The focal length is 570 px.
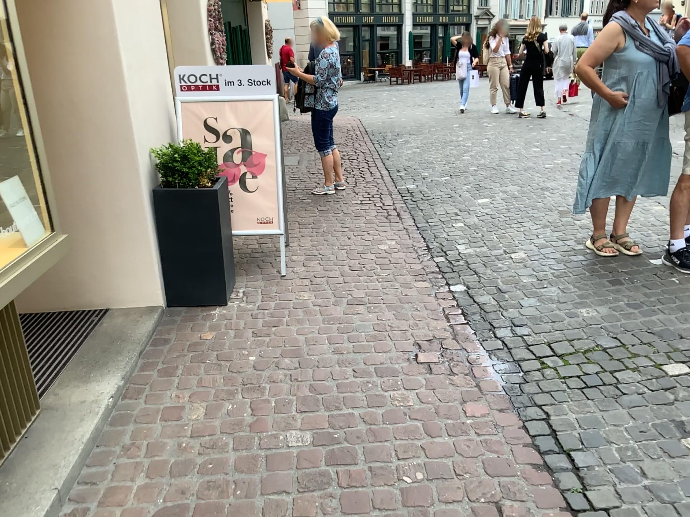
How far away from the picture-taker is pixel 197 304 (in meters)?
3.35

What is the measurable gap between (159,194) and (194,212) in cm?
22

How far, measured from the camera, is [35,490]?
74.7 inches

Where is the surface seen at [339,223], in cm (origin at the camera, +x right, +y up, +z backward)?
(0, 30, -491)

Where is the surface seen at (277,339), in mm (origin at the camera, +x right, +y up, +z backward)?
(-319, -418, -2982)

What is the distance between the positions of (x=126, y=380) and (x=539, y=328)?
80.5 inches

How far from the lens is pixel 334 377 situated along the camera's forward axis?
2.63 m

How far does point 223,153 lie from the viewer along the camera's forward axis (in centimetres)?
375

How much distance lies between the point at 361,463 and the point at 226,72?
271 centimetres

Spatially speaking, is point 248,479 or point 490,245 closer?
point 248,479

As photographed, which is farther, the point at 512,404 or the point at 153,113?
the point at 153,113

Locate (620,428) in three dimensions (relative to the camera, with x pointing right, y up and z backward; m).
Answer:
(1.08, -0.65, -2.20)

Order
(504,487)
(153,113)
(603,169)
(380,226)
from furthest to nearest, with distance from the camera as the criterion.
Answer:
(380,226) > (603,169) > (153,113) > (504,487)

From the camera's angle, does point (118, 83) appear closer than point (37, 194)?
No

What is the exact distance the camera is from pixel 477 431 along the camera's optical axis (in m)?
2.24

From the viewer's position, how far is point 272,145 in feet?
12.2

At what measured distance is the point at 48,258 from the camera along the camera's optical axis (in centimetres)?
191

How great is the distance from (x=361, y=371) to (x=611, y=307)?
147cm

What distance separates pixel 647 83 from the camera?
10.9ft

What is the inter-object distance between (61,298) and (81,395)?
1.00 meters

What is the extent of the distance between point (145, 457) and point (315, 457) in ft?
2.07

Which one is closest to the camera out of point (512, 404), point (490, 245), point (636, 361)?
point (512, 404)

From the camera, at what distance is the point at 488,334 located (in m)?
2.98
